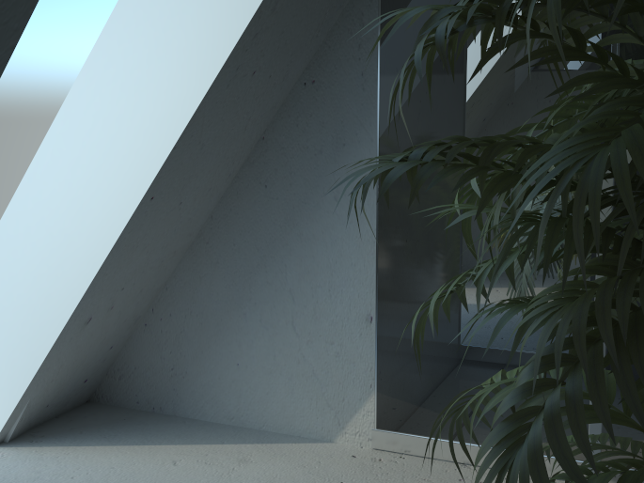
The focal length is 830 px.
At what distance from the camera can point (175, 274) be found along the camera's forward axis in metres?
2.58

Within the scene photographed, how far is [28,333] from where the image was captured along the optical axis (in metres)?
2.27

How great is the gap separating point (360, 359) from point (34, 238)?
0.96 meters

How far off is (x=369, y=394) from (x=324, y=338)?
203 mm

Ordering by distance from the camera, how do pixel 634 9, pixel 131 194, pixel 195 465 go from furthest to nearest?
pixel 195 465 → pixel 131 194 → pixel 634 9

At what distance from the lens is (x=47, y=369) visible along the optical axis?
233 centimetres

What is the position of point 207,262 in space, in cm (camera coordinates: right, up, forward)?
(-35, -6, 253)

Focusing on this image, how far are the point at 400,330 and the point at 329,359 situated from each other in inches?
9.4

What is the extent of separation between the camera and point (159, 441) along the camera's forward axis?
244 centimetres

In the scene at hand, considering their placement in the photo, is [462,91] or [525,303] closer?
[525,303]

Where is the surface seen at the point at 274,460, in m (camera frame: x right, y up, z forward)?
(-0.13, -0.61, 2.30)

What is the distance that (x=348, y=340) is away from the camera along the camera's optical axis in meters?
2.38

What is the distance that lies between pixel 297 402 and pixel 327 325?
262 mm

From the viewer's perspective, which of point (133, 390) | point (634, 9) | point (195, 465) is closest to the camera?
point (634, 9)

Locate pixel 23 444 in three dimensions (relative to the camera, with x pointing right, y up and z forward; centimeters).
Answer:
(-87, -59, 241)

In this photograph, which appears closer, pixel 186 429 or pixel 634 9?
pixel 634 9

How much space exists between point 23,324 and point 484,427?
1.29 meters

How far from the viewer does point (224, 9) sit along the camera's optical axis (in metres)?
1.91

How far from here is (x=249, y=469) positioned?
2247 millimetres

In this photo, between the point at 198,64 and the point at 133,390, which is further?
the point at 133,390

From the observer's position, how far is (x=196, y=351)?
2.59 metres

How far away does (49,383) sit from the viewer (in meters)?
2.41

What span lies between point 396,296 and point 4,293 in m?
1.09
